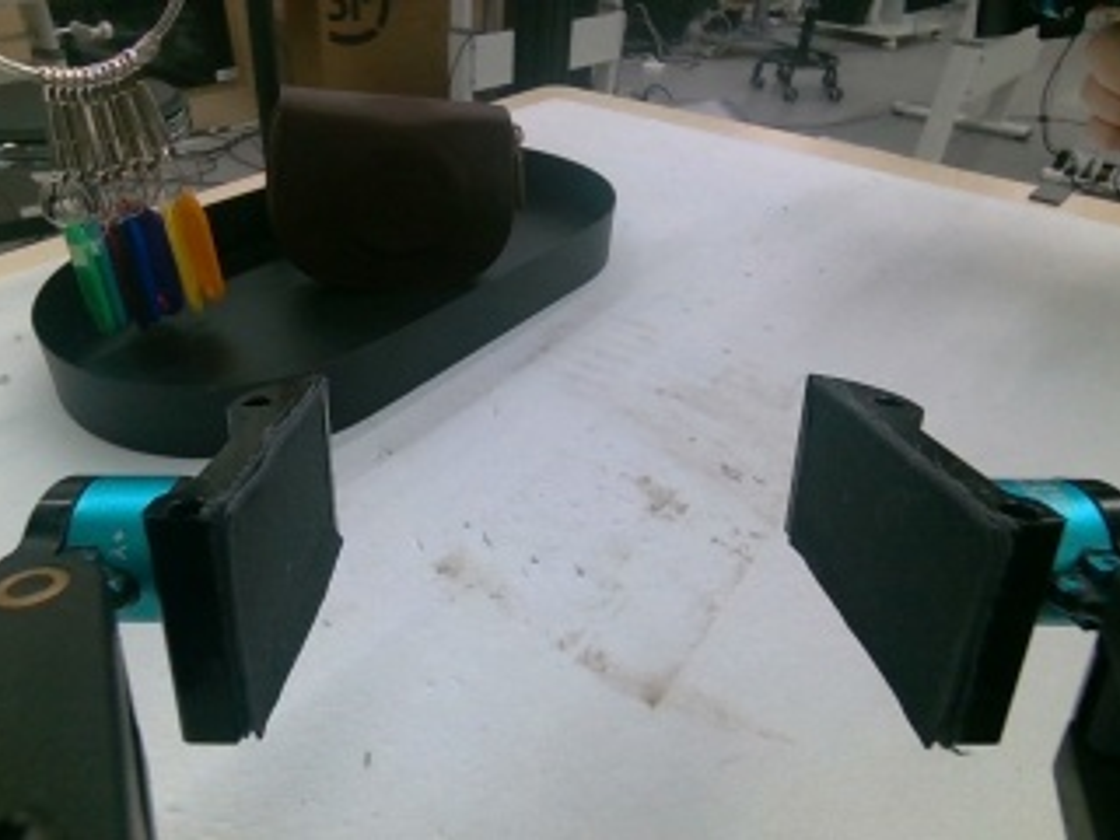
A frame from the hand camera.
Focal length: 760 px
how wide the brown leather pouch located at (x=390, y=166) is? Use meters.
Answer:
0.107
What's the range from the camera to the black tray located at (x=390, y=341)? Use meters.
Answer:
0.279
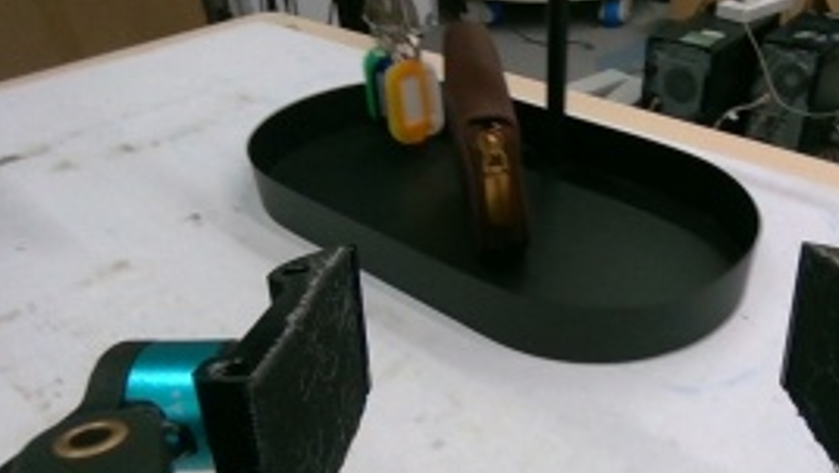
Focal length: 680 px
What's the range from the camera to the brown leather pouch located at (x=480, y=104)? Use meters.
Answer:
0.286
